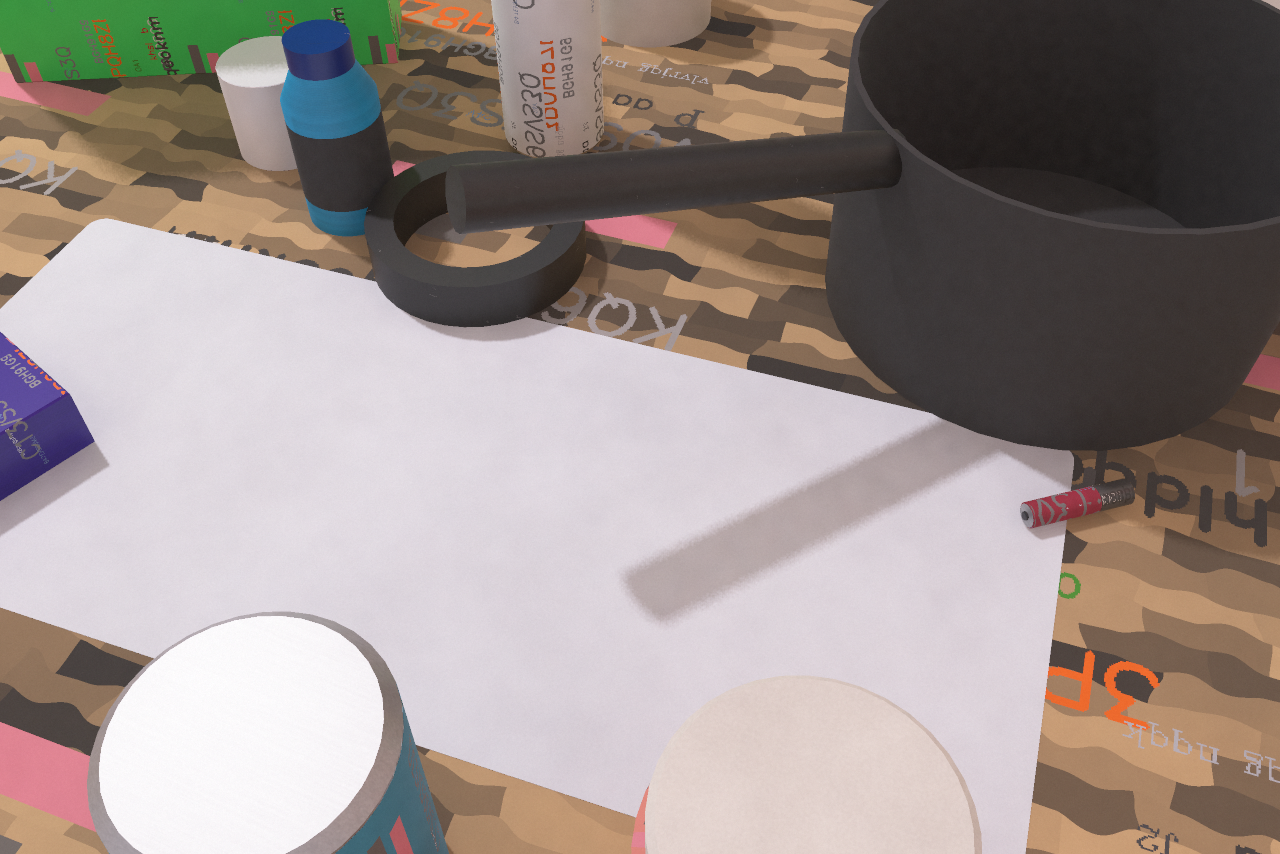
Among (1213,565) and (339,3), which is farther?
(339,3)

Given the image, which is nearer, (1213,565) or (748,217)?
(1213,565)

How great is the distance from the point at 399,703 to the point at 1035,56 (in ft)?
1.455

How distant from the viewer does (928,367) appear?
1.579ft

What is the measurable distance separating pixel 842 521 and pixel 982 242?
0.387 ft

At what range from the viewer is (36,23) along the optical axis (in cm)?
64.5

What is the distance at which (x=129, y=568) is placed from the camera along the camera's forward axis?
444mm

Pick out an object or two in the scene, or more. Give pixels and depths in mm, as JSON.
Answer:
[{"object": "pot", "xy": [988, 264], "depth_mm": 428}, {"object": "battery", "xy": [1077, 503], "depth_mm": 452}]

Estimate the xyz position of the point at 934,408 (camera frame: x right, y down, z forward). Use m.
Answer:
(0.124, -0.008, 0.494)

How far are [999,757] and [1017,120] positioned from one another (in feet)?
1.099

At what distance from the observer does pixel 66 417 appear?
46.9 centimetres

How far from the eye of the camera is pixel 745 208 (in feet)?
1.940

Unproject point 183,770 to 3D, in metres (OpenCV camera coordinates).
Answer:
(-0.106, 0.080, 0.273)

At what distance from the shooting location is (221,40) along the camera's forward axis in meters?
0.662

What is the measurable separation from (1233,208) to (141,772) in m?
0.508

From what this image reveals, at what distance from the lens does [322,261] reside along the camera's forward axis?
1.852 feet

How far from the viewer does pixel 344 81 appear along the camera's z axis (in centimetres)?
52.6

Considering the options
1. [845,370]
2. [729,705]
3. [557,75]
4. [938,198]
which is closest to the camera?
[729,705]
